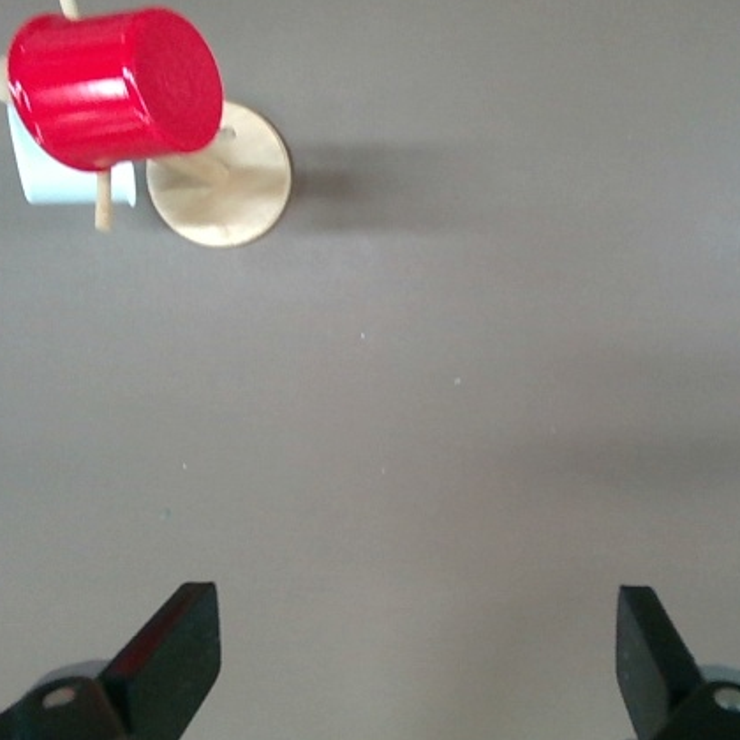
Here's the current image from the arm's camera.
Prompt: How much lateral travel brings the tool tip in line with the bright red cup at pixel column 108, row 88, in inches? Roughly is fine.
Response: left: 6

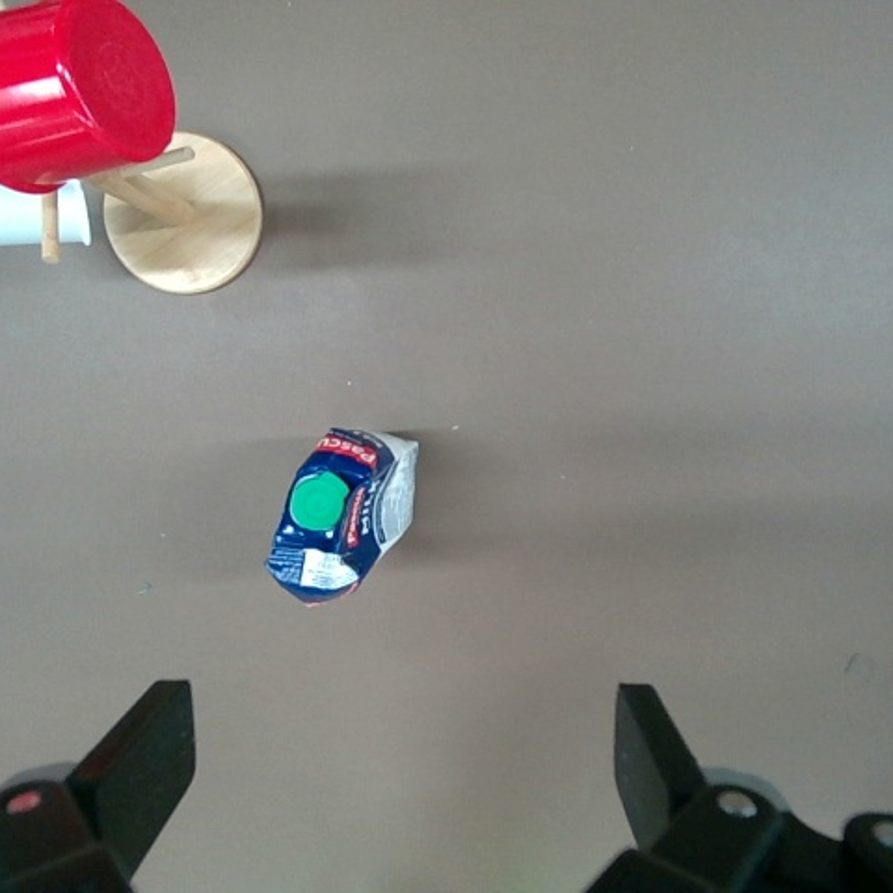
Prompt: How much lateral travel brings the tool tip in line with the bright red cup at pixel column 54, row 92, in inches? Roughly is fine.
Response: left: 6

